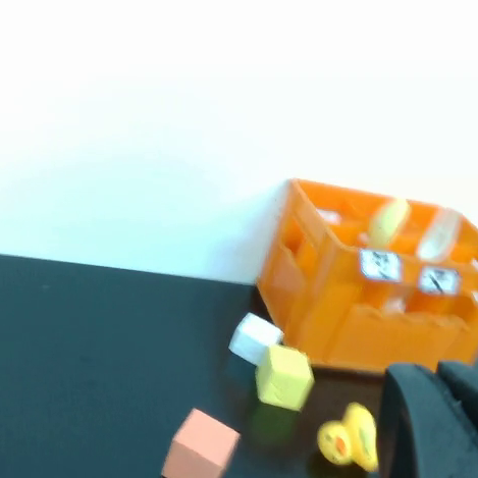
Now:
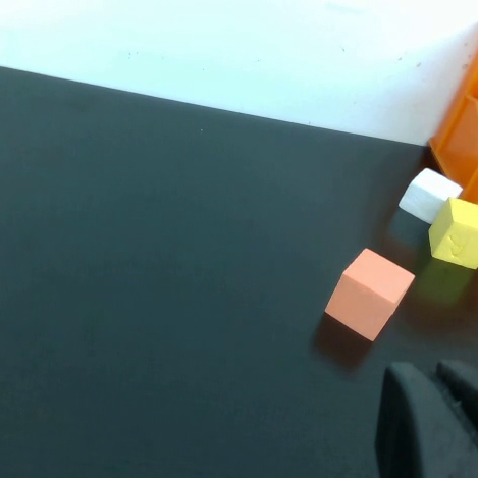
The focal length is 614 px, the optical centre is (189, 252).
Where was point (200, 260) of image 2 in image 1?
[40, 435]
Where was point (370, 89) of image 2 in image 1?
[200, 239]
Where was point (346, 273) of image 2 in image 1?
[176, 439]
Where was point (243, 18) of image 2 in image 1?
[79, 185]
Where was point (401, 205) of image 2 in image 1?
[230, 348]
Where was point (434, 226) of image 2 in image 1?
[259, 370]
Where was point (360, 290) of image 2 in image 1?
[190, 455]
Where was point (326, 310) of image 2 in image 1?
[163, 473]
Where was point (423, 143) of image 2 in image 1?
[251, 282]
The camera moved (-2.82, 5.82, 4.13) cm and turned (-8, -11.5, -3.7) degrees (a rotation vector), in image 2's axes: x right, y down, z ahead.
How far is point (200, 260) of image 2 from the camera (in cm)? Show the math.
Same point in image 1: (40, 435)
Lens distortion: small
Corrected for the turn = (40, 435) rotated by (8, 11.5, 3.7) degrees = (161, 335)
Shift in y = 335 - 260 = 75 px
Pixels from centre = 335 - 252 = 83 px
Depth = (focal length * move down - pixels from centre * move ahead) / shift = (614 * 5.82 - 83 * 4.13) / 75 = (3573.48 - 342.79) / 75 = 3230.69 / 75 = 43.1 cm
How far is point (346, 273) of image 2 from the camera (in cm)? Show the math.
Same point in image 1: (176, 439)
Lens distortion: small
Corrected for the turn = (176, 439) rotated by (8, 11.5, 3.7) degrees = (290, 353)
Shift in y = 353 - 273 = 80 px
Pixels from centre = 353 - 252 = 101 px
Depth = (focal length * move down - pixels from centre * move ahead) / shift = (614 * 5.82 - 101 * 4.13) / 80 = (3573.48 - 417.13) / 80 = 3156.35 / 80 = 39.5 cm
